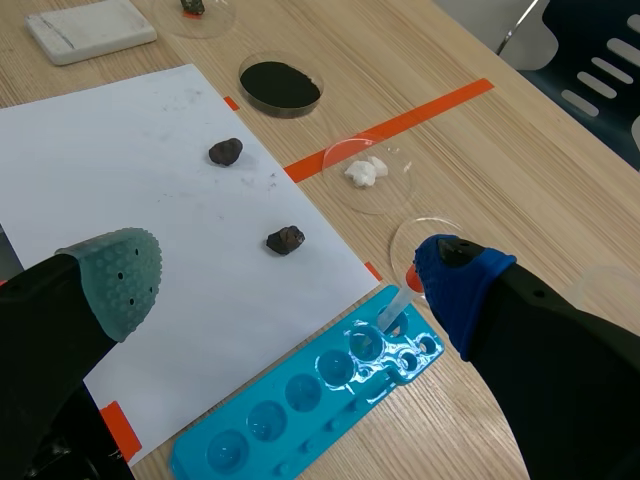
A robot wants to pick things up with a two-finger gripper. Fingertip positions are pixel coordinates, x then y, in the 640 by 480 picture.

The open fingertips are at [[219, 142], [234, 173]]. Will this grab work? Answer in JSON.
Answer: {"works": true}

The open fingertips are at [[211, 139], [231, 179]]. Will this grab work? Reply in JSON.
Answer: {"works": true}

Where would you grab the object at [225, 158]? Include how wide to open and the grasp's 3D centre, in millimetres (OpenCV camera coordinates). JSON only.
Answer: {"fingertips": [[207, 133], [246, 181]], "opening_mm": 63, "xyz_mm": [-89, -72, 348]}

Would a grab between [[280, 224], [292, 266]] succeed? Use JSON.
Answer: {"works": true}

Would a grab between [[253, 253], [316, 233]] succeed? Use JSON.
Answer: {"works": true}

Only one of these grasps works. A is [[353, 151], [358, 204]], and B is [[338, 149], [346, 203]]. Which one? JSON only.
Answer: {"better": "A", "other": "slips"}

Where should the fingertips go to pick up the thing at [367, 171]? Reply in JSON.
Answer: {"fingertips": [[349, 201], [381, 150]]}

